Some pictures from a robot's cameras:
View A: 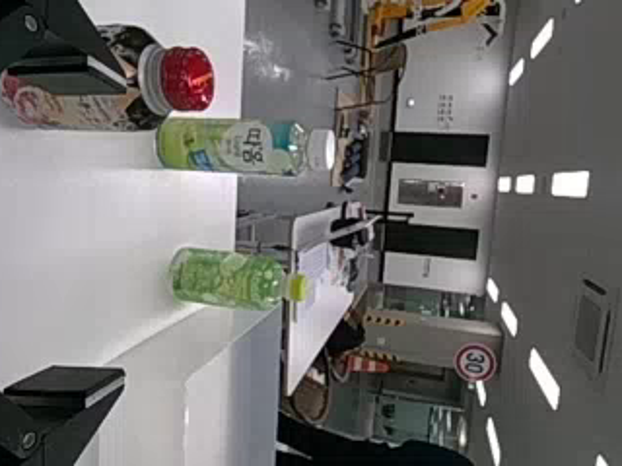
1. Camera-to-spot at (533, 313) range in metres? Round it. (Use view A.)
5.7 meters.
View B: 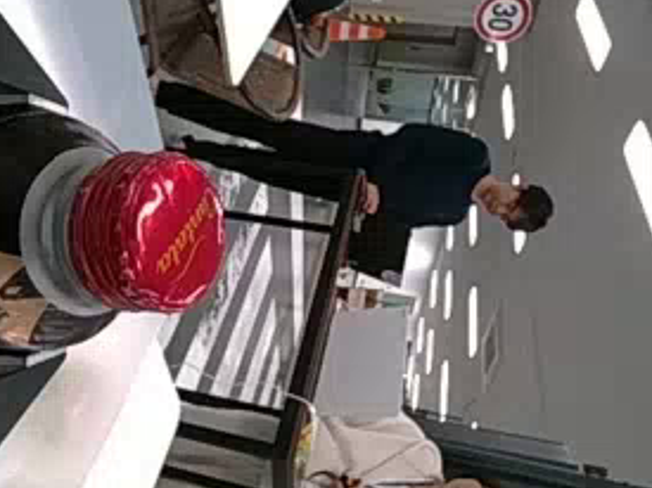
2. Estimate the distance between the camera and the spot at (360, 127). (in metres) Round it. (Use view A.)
5.5 meters.
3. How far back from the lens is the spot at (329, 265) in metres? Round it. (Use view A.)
1.8 meters.
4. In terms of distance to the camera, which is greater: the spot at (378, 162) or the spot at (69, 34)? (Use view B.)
The spot at (378, 162).
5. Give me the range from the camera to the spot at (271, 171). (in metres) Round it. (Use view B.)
2.2 meters.
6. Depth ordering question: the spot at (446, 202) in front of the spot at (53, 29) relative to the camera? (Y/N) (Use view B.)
N.
